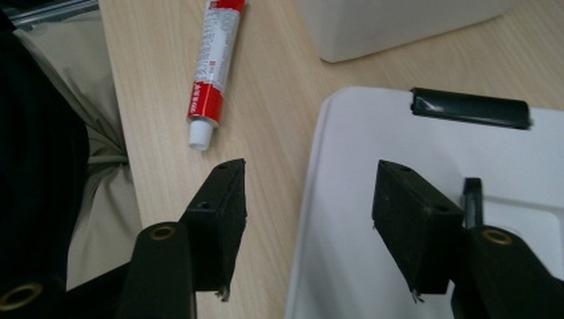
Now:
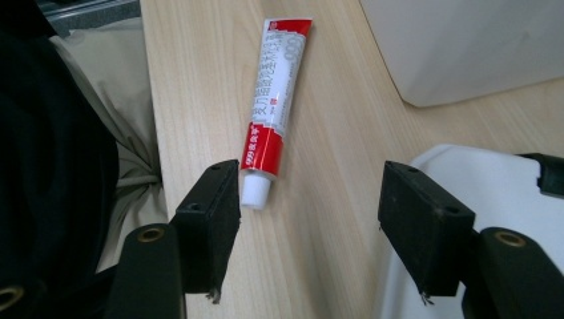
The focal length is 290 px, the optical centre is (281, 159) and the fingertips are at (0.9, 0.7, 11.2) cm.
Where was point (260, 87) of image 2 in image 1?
[201, 53]
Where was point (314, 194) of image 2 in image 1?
[250, 137]
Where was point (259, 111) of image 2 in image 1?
[201, 72]
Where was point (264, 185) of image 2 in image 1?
[207, 130]
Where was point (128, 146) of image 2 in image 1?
[97, 129]
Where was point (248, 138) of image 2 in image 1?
[192, 93]
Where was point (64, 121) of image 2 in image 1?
[33, 102]
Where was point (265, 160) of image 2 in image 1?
[206, 108]
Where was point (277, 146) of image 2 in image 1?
[217, 99]
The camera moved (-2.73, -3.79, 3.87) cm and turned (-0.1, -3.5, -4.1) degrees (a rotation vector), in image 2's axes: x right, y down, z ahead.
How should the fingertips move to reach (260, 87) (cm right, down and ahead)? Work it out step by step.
Same point in image 1: (201, 53)
Lens distortion: small
Corrected for the turn = (201, 53) rotated by (0.1, 3.5, 4.1) degrees = (227, 49)
Shift in y = 49 - 87 = -38 px
Pixels from centre = 49 - 159 = -110 px
Depth = (focal length * move down - pixels from centre * move ahead) / shift = (290 * (-3.79) - (-110) * 3.87) / (-38) = (-1099.1 - (-425.7)) / (-38) = -673.4 / (-38) = 17.7 cm
Right of the camera = (x - centre x) * depth / focal length = (260 - 281) * 17.7 / 290 = -1.3 cm
Down from the camera = (y - centre y) * depth / focal length = (87 - 159) * 17.7 / 290 = -4.4 cm
From the fingertips = (right, down, depth) - fingertips = (-1.3, -4.4, 17.7) - (0.9, 0.7, 11.2) = (-2.2, -5.1, 6.5) cm
Between the fingers? no
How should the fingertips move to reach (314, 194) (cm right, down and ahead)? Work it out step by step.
Same point in image 1: (250, 137)
Lens distortion: small
Corrected for the turn = (250, 137) rotated by (0.1, 3.5, 4.1) degrees = (269, 135)
Shift in y = 135 - 194 = -59 px
Pixels from centre = 135 - 159 = -24 px
Depth = (focal length * move down - pixels from centre * move ahead) / shift = (290 * (-3.79) - (-24) * 3.87) / (-59) = (-1099.1 - (-92.88)) / (-59) = -1006.22 / (-59) = 17.1 cm
Right of the camera = (x - centre x) * depth / focal length = (314 - 281) * 17.1 / 290 = 1.9 cm
Down from the camera = (y - centre y) * depth / focal length = (194 - 159) * 17.1 / 290 = 2.1 cm
From the fingertips = (right, down, depth) - fingertips = (1.9, 2.1, 17.1) - (0.9, 0.7, 11.2) = (1.0, 1.4, 5.9) cm
Between the fingers? no
